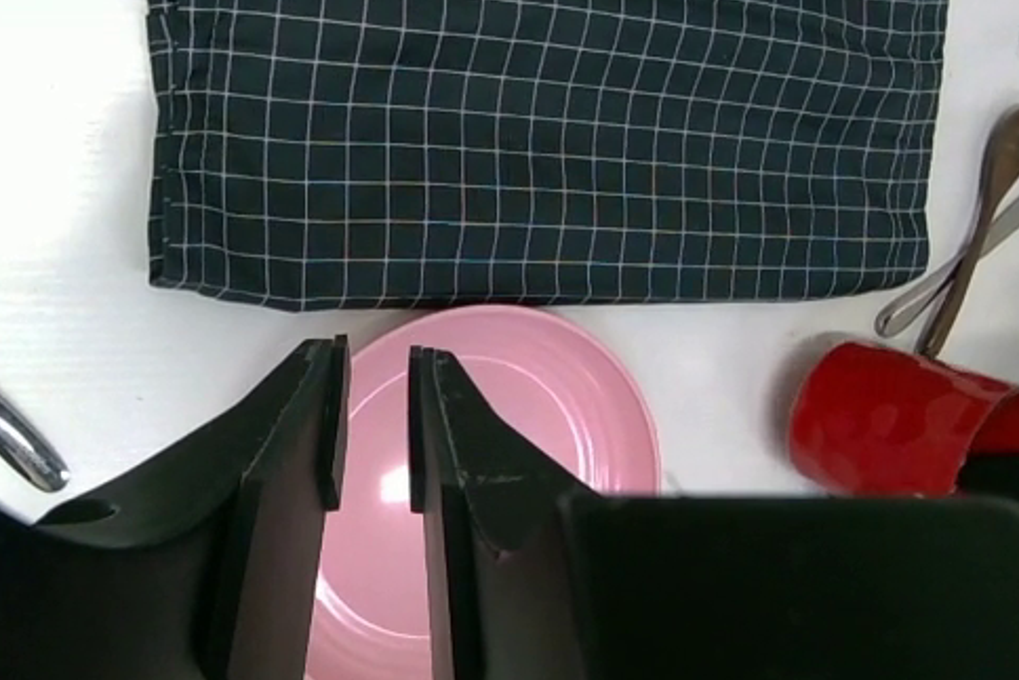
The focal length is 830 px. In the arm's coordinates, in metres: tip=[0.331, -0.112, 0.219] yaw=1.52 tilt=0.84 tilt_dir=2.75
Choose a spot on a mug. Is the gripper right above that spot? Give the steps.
Mug: pixel (902, 417)
Where the gripper would land: (221, 263)
Offset right in the picture ≈ 0.311 m
Offset up in the picture ≈ -0.077 m
Picture right, in the arm's axes = (cos(yaw), sin(yaw)) = (cos(1.52), sin(1.52)) = (0.051, 0.999)
Picture up, in the arm's axes = (-sin(yaw), cos(yaw)) = (-0.999, 0.051)
Move = offset right · picture right + offset up · picture up = 0.311 · (0.051, 0.999) + (-0.077) · (-0.999, 0.051) = (0.093, 0.307) m
New position = tip + move = (0.331, -0.112) + (0.093, 0.307) = (0.424, 0.195) m
Length of the move = √(0.093² + 0.307²) = 0.321 m
Lined up (within 0.02 m)? 0.321 ≥ 0.02, so no
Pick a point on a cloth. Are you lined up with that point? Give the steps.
Cloth: pixel (554, 34)
Where the gripper would land: (221, 263)
Offset right in the picture ≈ 0.147 m
Offset up in the picture ≈ 0.099 m
Picture right, in the arm's axes = (cos(yaw), sin(yaw)) = (cos(1.52), sin(1.52)) = (0.051, 0.999)
Picture up, in the arm's axes = (-sin(yaw), cos(yaw)) = (-0.999, 0.051)
Move = offset right · picture right + offset up · picture up = 0.147 · (0.051, 0.999) + 0.099 · (-0.999, 0.051) = (-0.091, 0.152) m
New position = tip + move = (0.331, -0.112) + (-0.091, 0.152) = (0.240, 0.040) m
Length of the move = √((-0.091)² + 0.152²) = 0.177 m
Lined up (within 0.02 m)? 0.177 ≥ 0.02, so no
